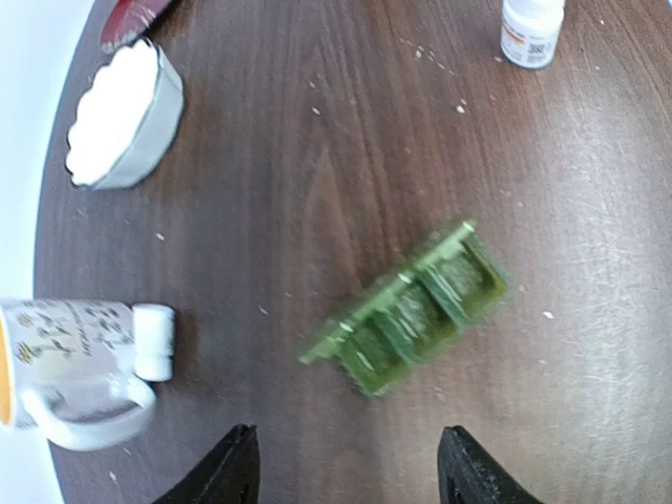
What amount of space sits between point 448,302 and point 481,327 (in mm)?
26

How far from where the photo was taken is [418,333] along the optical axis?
17.6 centimetres

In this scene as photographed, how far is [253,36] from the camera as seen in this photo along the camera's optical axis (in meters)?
0.241

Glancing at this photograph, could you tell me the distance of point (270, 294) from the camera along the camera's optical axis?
8.30 inches

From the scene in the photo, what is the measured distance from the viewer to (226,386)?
0.217 metres

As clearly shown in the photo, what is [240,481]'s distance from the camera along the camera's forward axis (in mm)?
76

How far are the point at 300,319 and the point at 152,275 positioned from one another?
0.444ft

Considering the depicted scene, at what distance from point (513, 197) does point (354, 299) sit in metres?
0.102

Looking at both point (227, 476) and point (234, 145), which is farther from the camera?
point (234, 145)

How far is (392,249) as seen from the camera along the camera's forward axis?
188 millimetres

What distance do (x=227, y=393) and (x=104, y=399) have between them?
0.307 feet

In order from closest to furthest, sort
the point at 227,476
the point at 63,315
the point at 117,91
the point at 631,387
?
the point at 227,476 < the point at 631,387 < the point at 63,315 < the point at 117,91

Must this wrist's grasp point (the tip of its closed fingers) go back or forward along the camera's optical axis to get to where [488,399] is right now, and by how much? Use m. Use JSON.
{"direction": "forward", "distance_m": 0.070}

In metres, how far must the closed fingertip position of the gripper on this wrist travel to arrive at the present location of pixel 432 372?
0.093

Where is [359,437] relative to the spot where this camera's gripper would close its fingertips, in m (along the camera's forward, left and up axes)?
(0.091, -0.007, -0.046)

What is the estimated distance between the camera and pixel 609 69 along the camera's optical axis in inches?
5.97

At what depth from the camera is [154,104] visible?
0.217m

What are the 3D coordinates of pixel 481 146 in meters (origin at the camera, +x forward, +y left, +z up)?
(0.177, -0.074, 0.063)

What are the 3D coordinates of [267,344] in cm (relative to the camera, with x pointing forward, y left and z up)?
(20.9, 4.8, -5.0)

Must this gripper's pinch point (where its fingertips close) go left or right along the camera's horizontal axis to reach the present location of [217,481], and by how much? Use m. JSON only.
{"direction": "left", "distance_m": 0.030}

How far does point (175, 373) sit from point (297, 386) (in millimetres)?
103

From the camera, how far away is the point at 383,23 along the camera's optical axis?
20.4 cm

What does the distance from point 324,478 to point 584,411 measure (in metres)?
0.154

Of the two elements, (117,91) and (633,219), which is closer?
(633,219)

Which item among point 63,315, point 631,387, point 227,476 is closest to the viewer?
point 227,476

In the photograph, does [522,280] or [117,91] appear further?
[117,91]

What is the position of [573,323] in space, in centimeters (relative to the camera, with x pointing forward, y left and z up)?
(15.2, -11.6, -3.1)
